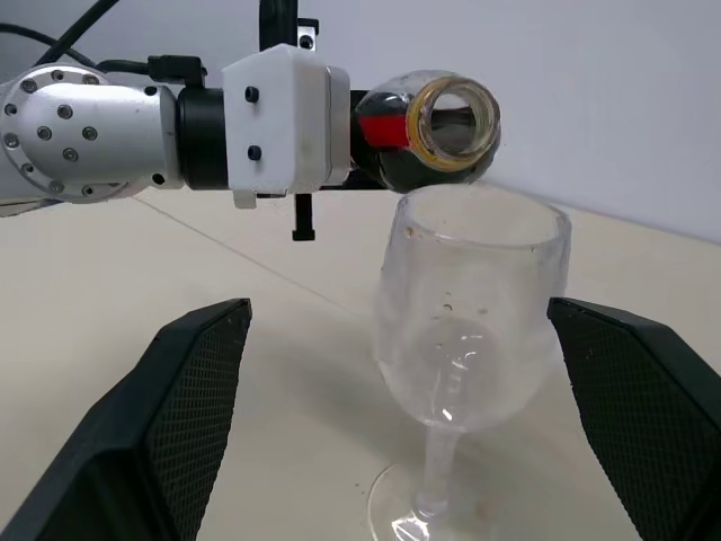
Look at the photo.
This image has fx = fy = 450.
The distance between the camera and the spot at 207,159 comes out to twenty-one centimetres.
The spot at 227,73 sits seventeen centimetres from the camera.
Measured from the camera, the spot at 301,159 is sixteen centimetres away.
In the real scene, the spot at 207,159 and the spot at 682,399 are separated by twenty centimetres, point to point.
